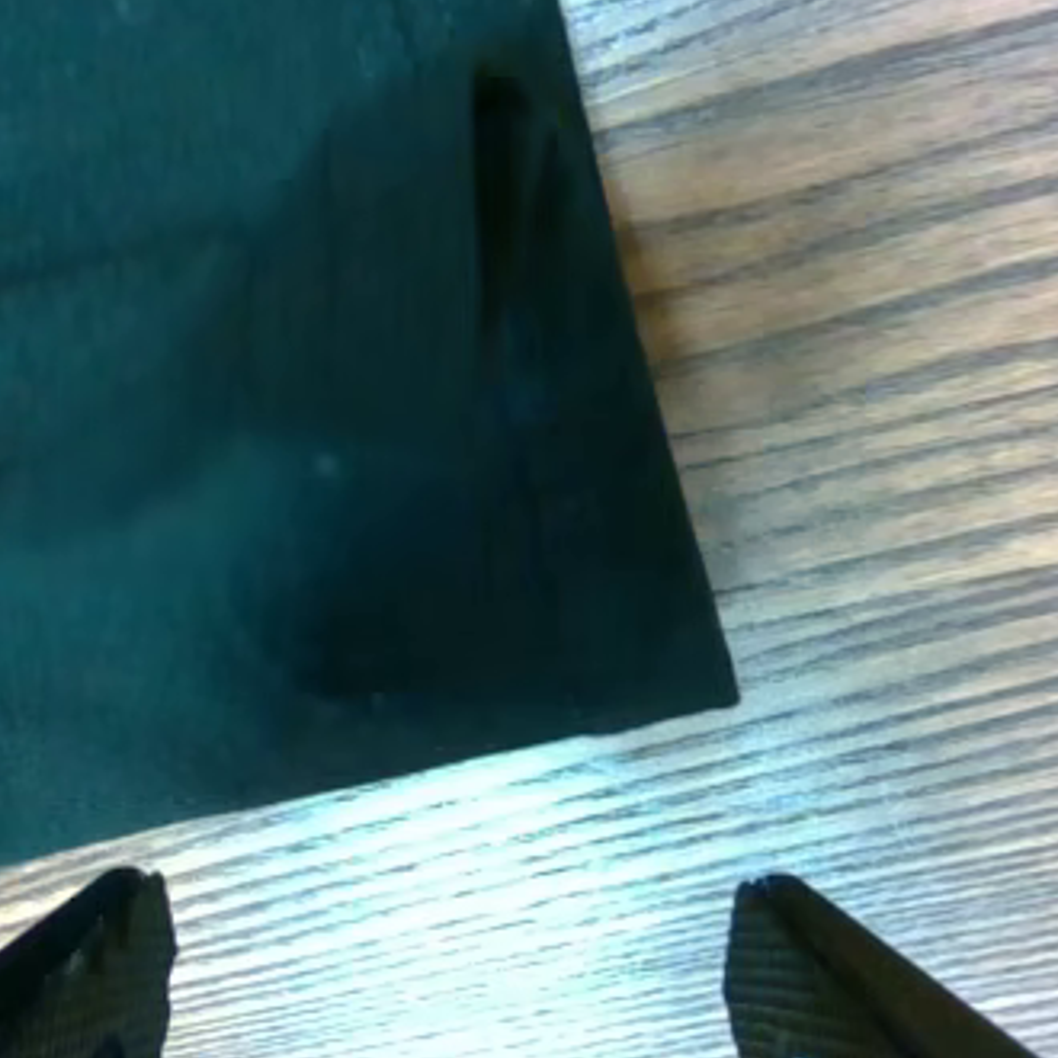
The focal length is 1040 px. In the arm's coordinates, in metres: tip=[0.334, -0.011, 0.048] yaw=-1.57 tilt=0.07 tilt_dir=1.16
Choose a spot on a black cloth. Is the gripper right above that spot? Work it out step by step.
Black cloth: at (52, 476)
Spot straight below the gripper: (473, 641)
Offset right in the image ≈ -0.058 m
Offset up in the image ≈ 0.023 m
Image right, in the arm's axes = (cos(yaw), sin(yaw)) = (cos(-1.57), sin(-1.57)) = (0.001, -1.000)
Image up, in the arm's axes = (-sin(yaw), cos(yaw)) = (1.000, 0.001)
Move = offset right * image right + offset up * image up = -0.058 * (0.001, -1.000) + 0.023 * (1.000, 0.001) = (0.023, 0.058) m
Target = tip + move = (0.334, -0.011) + (0.023, 0.058) = (0.357, 0.047) m
Length of the move = sqrt(0.023^2 + 0.058^2) = 0.062 m
Lined up (within 0.02 m)? 0.062 >= 0.02, so no
